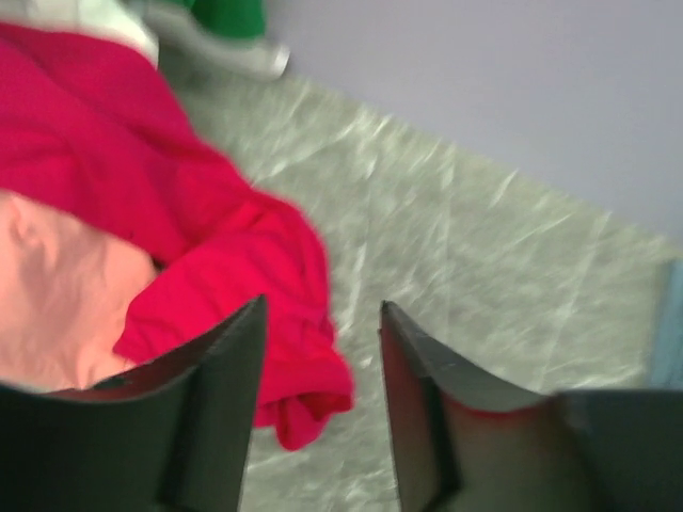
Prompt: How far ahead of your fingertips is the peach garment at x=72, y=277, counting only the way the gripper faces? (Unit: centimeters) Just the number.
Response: 11.0

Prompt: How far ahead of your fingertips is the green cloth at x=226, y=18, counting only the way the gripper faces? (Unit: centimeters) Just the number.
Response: 32.7

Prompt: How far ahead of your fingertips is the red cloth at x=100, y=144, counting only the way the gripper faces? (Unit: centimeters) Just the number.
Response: 17.6

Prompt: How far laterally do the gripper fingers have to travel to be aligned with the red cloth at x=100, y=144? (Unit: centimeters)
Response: 17.3 left

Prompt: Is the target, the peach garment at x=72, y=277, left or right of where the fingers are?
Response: left

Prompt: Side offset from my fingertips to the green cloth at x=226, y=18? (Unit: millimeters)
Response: 102 left

